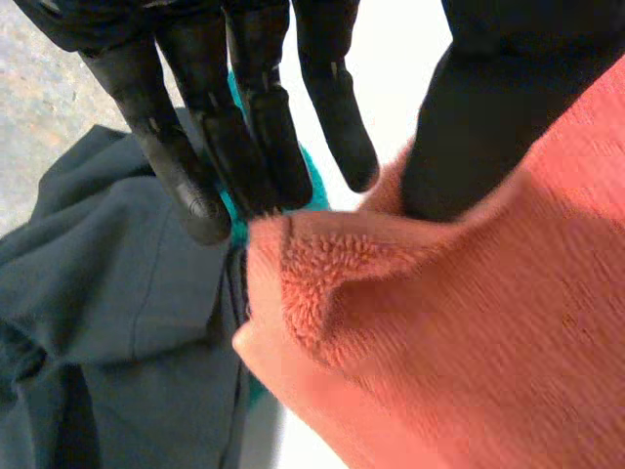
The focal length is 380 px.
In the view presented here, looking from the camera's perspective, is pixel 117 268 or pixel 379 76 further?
pixel 379 76

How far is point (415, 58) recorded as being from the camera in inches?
10.10

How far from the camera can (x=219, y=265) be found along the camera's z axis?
17.0cm

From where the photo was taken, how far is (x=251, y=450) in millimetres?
174

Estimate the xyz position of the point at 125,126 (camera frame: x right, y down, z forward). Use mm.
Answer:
(-267, -158, 541)

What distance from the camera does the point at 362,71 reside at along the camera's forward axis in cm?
29.8

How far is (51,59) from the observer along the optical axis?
47.8cm

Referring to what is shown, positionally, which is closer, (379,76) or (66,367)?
(66,367)

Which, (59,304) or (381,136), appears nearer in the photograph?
(59,304)

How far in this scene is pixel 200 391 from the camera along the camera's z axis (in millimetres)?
164

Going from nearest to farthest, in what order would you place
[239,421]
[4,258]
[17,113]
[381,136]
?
[239,421] → [4,258] → [381,136] → [17,113]

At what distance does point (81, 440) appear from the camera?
0.537 ft

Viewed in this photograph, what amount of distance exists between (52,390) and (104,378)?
21 mm

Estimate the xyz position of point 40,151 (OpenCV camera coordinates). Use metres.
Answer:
(-0.362, -0.114, 0.503)

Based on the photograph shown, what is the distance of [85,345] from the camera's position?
0.161 meters

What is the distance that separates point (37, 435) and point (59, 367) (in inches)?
1.34

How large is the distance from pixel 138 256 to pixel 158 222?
0.059 ft

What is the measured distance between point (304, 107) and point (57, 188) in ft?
0.641

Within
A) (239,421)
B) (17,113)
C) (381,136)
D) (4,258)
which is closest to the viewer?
(239,421)

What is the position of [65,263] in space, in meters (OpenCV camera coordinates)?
(-0.106, 0.011, 0.163)

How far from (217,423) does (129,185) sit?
0.393 ft

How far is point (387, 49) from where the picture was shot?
0.290 meters

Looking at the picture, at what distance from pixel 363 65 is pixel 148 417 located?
278 millimetres
